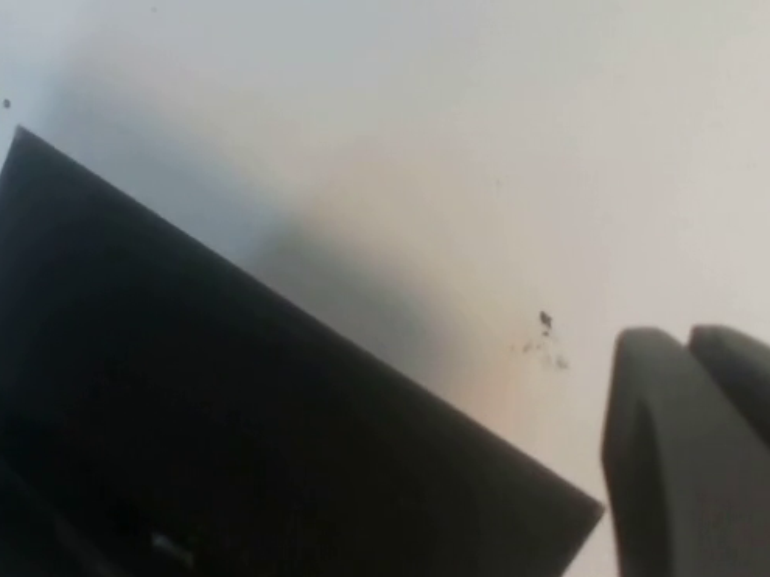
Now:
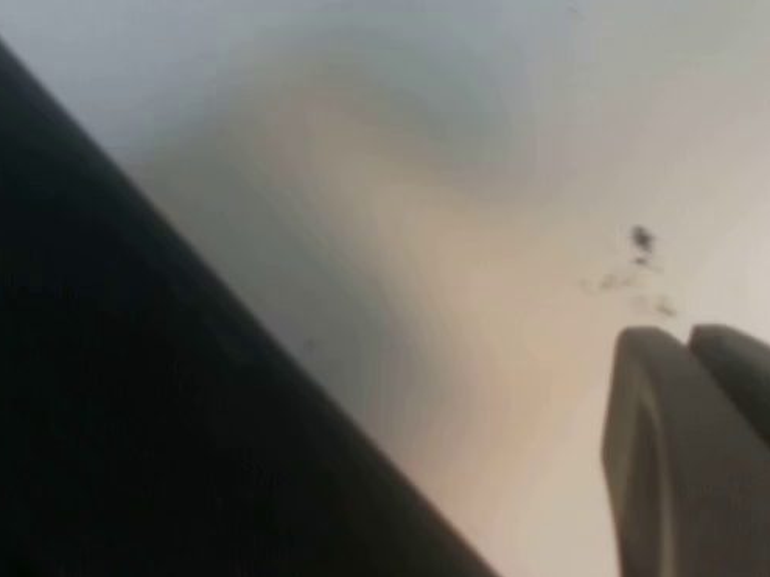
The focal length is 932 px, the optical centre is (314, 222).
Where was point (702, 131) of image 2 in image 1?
[571, 261]
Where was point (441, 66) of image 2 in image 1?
[415, 219]
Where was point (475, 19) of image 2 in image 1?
[436, 192]
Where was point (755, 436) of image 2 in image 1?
on the gripper
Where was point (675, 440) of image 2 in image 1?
on the gripper
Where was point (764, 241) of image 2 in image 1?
[610, 327]
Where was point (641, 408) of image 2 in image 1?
on the gripper
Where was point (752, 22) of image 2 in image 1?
[595, 199]
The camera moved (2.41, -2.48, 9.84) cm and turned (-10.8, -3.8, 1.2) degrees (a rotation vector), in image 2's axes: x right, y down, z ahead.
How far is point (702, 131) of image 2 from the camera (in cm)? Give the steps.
Same point in image 1: (571, 261)
Lens distortion: small
With the camera's turn undone = (571, 261) rotated by (10.8, 3.8, -1.2) degrees = (641, 77)
Disparity in x = 641 - 702 = -61 px
Pixels from centre = 641 - 314 = 327 px
Depth = (focal length · move right - pixels from centre · move ahead) / disparity = (932 · 2.41 - 327 · 9.84) / (-61) = (2246.12 - 3217.68) / (-61) = -971.56 / (-61) = 15.9 cm
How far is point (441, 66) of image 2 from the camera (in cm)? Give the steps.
Same point in image 1: (415, 219)
Lens distortion: small
With the camera's turn undone = (415, 219) rotated by (10.8, 3.8, -1.2) degrees = (479, 37)
Disparity in x = 479 - 441 = 38 px
Pixels from centre = 479 - 314 = 165 px
Depth = (focal length · move right - pixels from centre · move ahead) / disparity = (932 · 2.41 - 165 · 9.84) / 38 = (2246.12 - 1623.6) / 38 = 622.52 / 38 = 16.4 cm
